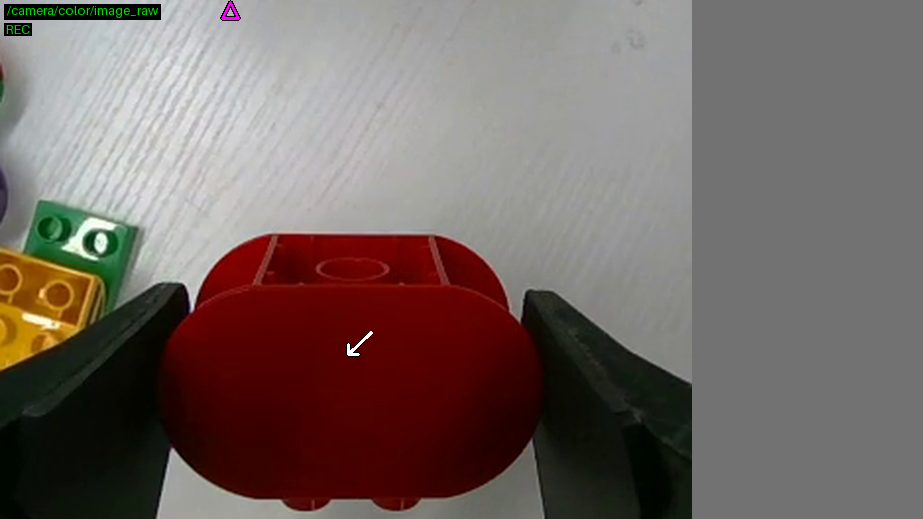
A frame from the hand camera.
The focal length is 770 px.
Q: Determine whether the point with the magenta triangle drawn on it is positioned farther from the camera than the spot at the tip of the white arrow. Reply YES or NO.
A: YES
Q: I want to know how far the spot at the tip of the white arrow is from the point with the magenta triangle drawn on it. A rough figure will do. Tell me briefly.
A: I get 18 centimetres.
